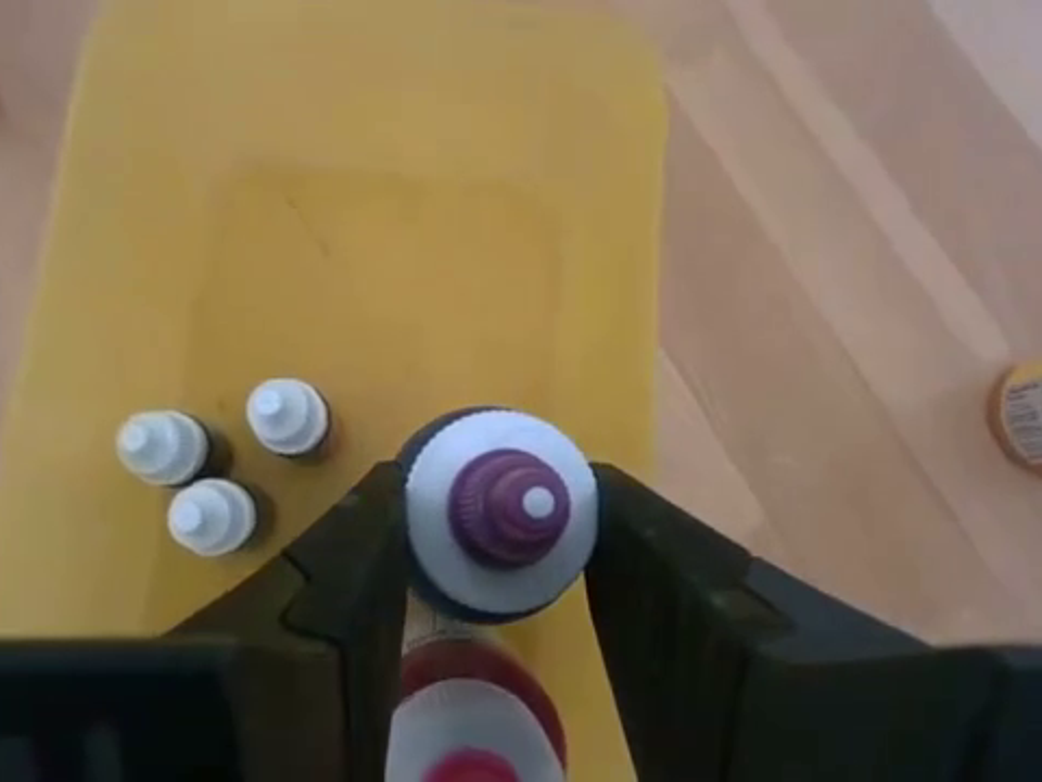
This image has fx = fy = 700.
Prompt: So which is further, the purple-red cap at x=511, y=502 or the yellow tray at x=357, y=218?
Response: yellow tray

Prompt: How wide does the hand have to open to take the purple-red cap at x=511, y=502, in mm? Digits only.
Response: 15

